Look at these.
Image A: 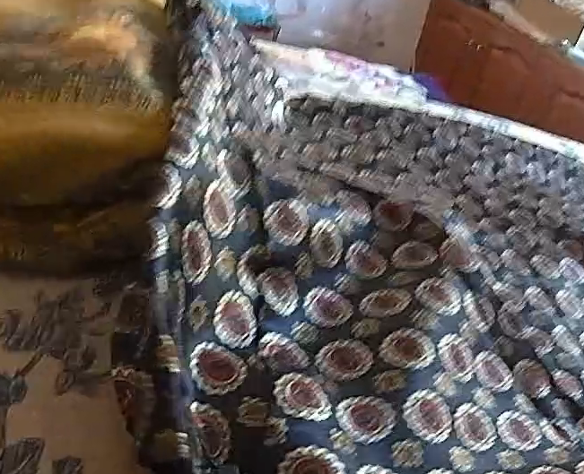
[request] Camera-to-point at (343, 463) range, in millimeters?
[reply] About 137 mm
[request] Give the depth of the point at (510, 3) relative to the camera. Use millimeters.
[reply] About 1870 mm
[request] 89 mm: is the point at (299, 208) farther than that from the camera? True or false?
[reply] True
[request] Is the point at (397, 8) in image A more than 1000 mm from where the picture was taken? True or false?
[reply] True
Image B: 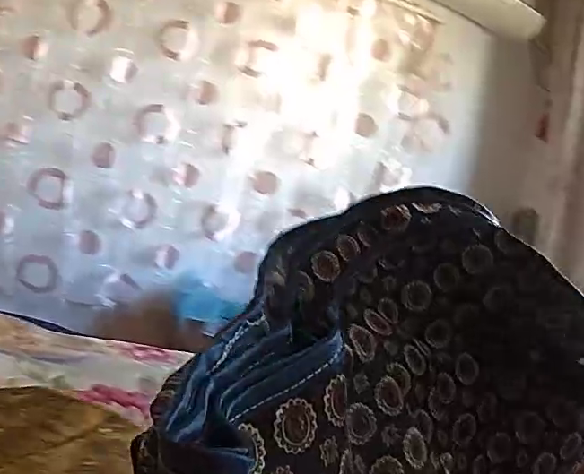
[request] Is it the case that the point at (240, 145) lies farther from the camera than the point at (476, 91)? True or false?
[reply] False
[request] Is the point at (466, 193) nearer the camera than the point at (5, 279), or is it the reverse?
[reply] The point at (5, 279)
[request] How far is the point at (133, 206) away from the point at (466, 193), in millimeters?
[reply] About 1429 mm
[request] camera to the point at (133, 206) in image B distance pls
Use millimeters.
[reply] About 1930 mm
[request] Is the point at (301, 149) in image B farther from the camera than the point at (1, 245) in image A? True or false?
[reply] True
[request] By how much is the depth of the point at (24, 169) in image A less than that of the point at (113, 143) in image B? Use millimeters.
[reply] 1706 mm
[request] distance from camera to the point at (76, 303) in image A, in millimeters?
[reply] About 161 mm
